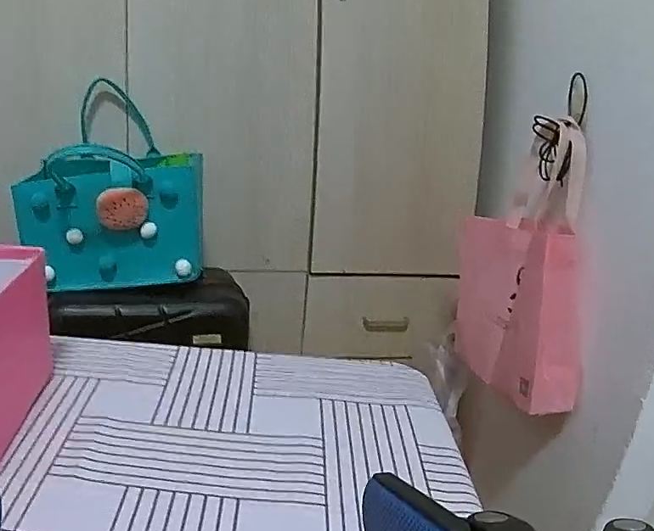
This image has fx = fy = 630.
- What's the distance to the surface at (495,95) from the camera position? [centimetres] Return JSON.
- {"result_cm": 129.6}
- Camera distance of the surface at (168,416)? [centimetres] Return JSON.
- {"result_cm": 46.1}
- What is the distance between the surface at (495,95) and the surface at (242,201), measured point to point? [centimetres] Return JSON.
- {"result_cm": 58.9}
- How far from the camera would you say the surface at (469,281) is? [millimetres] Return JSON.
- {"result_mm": 1136}
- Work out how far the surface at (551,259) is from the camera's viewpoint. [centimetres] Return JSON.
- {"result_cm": 86.9}
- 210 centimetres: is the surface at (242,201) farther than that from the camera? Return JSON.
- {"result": false}
